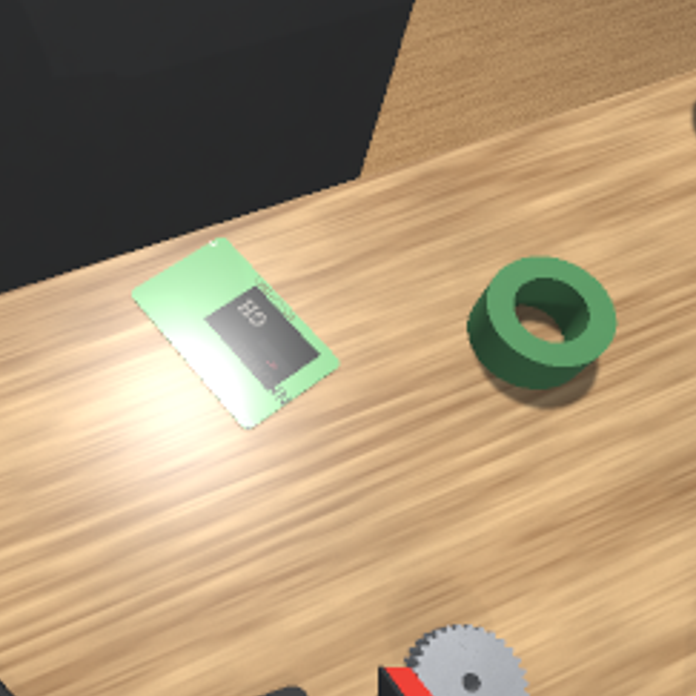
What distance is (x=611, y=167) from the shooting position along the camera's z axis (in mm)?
368

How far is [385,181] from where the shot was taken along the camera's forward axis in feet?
1.089

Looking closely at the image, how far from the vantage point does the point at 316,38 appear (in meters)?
0.627

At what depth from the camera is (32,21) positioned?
0.462 meters

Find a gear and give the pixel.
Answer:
[479,668]

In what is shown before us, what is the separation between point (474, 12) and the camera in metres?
1.848

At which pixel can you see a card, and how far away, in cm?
(236, 330), 26.5 cm
